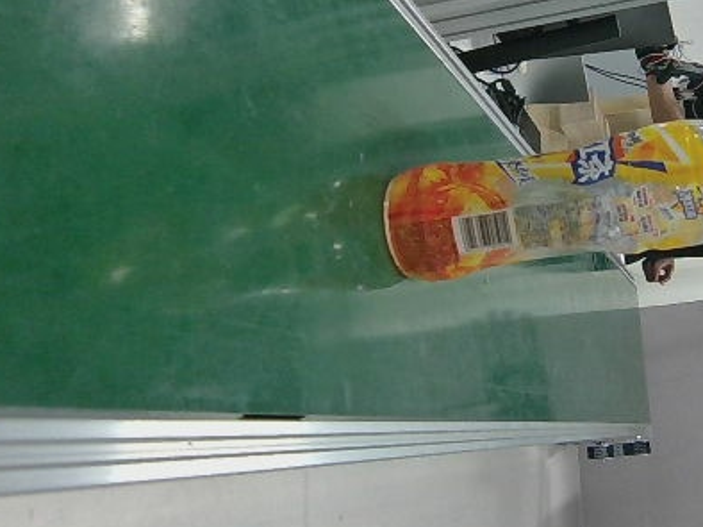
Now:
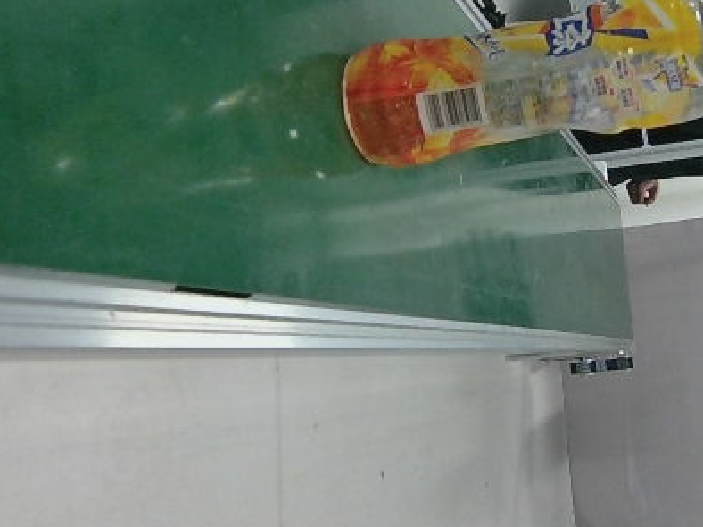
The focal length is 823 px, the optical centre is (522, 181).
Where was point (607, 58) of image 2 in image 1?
[628, 187]
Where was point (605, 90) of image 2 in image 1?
[627, 217]
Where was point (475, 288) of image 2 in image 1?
[500, 386]
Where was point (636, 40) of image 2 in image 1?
[654, 172]
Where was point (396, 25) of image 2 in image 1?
[434, 147]
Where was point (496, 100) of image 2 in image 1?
[526, 224]
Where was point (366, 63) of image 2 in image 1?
[407, 187]
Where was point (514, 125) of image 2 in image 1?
[542, 247]
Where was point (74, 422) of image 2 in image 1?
[119, 520]
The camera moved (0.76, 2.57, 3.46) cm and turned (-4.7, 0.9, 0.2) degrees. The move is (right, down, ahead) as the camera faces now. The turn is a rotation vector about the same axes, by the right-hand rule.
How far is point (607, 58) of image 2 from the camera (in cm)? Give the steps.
Same point in image 1: (628, 187)
Lens distortion: small
With the camera's turn undone = (628, 187) rotated by (4.7, -0.9, -0.2) degrees = (615, 119)
Disparity in y = 119 - 58 = 61 px
Pixels from centre = 119 - 181 = -62 px
Depth = (focal length * move down - pixels from centre * move ahead) / disparity = (823 * 2.57 - (-62) * 3.46) / 61 = (2115.11 - (-214.52)) / 61 = 2329.63 / 61 = 38.2 cm
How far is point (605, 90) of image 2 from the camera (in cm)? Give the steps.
Same point in image 1: (627, 217)
Lens distortion: small
With the camera's turn undone = (627, 217) rotated by (4.7, -0.9, -0.2) degrees = (614, 149)
Disparity in y = 149 - 90 = 59 px
Pixels from centre = 149 - 181 = -32 px
Depth = (focal length * move down - pixels from centre * move ahead) / disparity = (823 * 2.57 - (-32) * 3.46) / 59 = (2115.11 - (-110.72)) / 59 = 2225.83 / 59 = 37.7 cm
